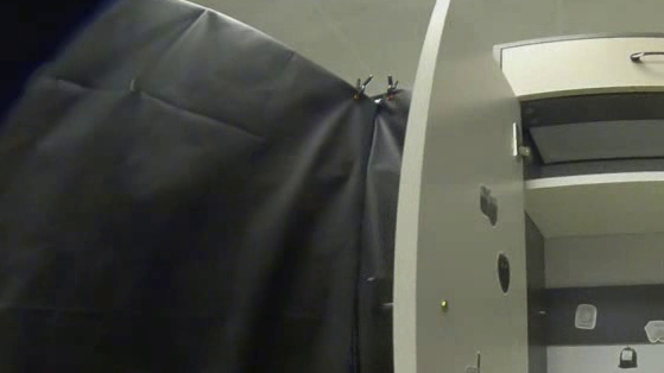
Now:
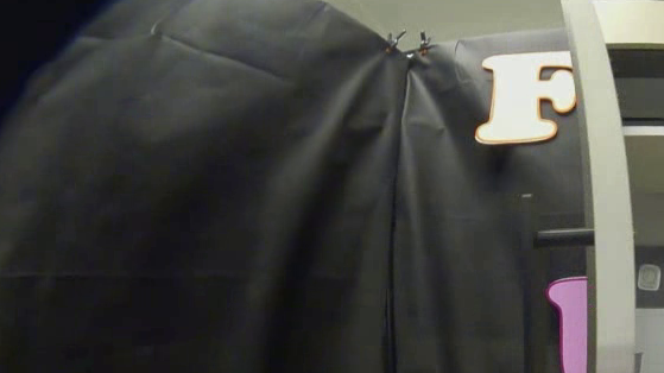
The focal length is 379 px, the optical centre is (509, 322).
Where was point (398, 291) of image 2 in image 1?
[363, 329]
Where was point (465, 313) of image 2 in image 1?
hidden
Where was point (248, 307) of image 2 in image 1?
[228, 342]
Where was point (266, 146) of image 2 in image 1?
[241, 201]
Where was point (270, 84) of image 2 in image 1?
[243, 143]
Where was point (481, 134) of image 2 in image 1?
hidden
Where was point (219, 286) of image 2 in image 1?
[202, 325]
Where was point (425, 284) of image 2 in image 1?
[387, 323]
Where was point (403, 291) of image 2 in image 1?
[367, 329]
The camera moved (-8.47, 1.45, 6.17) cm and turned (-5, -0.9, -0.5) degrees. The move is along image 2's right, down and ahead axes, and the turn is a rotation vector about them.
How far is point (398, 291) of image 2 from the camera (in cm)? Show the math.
In image 1: (363, 329)
Lens distortion: too large to triangulate
Depth by eye ≈ 70.4 cm
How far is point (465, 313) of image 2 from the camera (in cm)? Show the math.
In image 1: hidden, so can't triangulate
Depth by eye ≈ 73.1 cm
